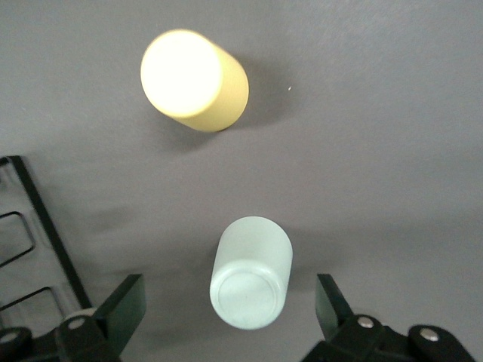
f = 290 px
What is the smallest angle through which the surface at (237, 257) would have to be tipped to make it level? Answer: 84 degrees.
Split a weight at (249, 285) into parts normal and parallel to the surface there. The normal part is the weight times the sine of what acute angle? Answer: 88 degrees.
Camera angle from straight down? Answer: 11 degrees.
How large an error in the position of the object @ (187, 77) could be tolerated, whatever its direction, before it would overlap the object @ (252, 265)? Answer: 3 in.
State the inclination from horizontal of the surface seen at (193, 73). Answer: 1 degree.
